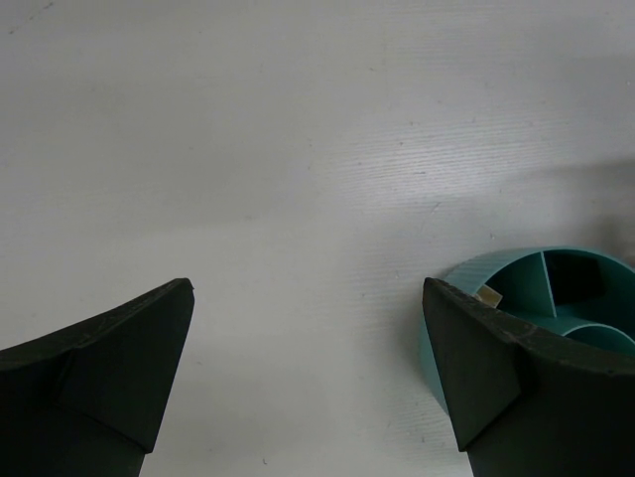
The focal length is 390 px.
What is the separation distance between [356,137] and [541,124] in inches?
6.40

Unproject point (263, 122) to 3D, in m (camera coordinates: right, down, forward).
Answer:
(-0.048, -0.103, 0.328)

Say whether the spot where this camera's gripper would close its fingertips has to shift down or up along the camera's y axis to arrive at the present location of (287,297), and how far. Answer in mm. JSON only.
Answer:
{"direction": "down", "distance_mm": 28}

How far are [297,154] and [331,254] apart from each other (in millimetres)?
89

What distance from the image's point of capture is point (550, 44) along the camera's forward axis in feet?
1.110

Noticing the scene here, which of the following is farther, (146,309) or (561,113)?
(561,113)

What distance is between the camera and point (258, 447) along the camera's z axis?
320mm

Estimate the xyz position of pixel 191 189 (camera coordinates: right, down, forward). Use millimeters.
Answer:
(-107, -46, 325)

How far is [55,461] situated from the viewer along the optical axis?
0.076m

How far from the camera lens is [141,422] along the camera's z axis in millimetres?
108

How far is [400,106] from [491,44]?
0.100 m

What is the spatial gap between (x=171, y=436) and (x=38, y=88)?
0.311 metres

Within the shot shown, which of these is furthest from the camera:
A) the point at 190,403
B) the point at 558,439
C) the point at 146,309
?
the point at 190,403

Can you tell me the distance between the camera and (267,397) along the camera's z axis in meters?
0.321

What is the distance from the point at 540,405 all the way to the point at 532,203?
0.305 m

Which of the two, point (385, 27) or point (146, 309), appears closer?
point (146, 309)

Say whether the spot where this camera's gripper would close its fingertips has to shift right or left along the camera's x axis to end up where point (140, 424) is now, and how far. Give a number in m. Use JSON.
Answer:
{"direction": "left", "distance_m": 0.044}

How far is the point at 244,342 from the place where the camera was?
1.056 ft

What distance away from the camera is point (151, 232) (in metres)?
0.322

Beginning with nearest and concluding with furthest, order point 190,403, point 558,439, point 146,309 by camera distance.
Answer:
point 558,439 < point 146,309 < point 190,403

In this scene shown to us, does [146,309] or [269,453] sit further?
[269,453]

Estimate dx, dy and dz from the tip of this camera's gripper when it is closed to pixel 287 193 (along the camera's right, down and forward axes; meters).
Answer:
(-0.022, -0.059, 0.177)

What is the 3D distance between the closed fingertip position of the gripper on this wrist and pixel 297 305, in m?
0.179

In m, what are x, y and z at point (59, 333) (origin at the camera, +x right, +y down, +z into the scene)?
(-0.063, 0.021, 0.092)

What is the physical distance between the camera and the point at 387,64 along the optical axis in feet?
1.093

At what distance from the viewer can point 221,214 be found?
1.065 ft

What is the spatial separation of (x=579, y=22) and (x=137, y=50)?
15.23 inches
